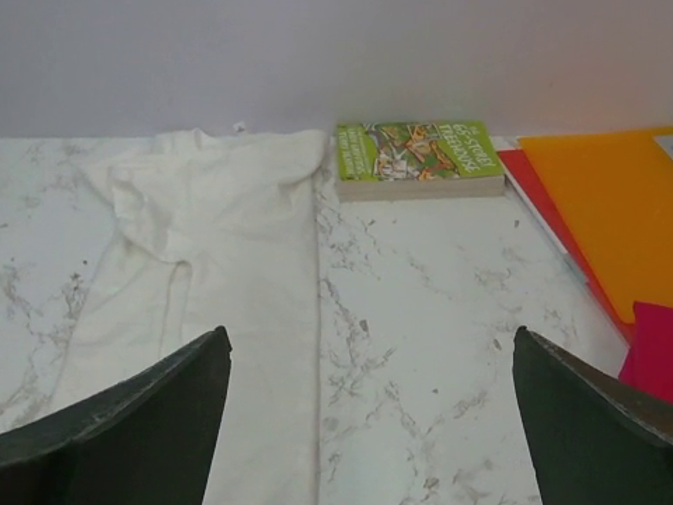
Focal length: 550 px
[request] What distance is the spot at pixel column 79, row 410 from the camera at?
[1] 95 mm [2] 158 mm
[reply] 1
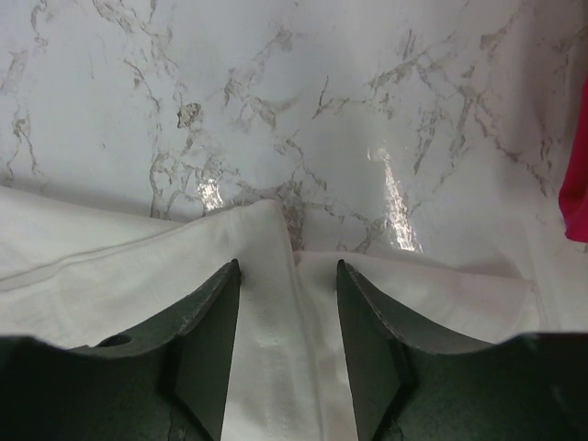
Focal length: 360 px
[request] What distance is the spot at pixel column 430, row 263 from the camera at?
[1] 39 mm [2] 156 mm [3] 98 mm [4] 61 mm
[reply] 2
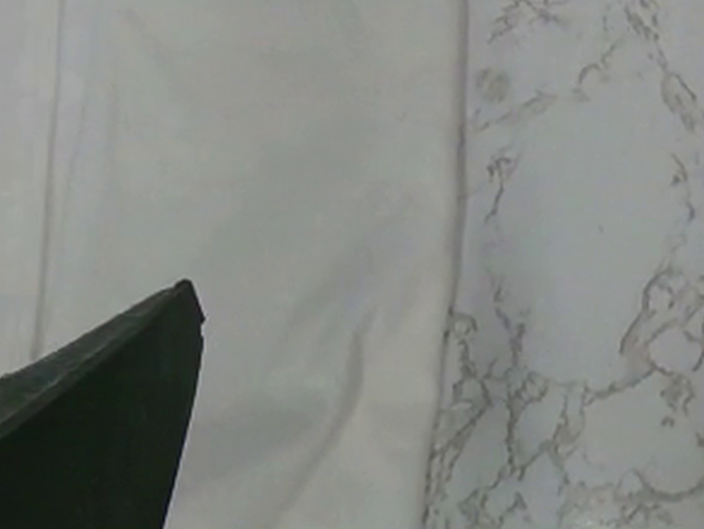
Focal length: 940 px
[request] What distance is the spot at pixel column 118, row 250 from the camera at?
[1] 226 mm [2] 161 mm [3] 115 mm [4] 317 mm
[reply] 4
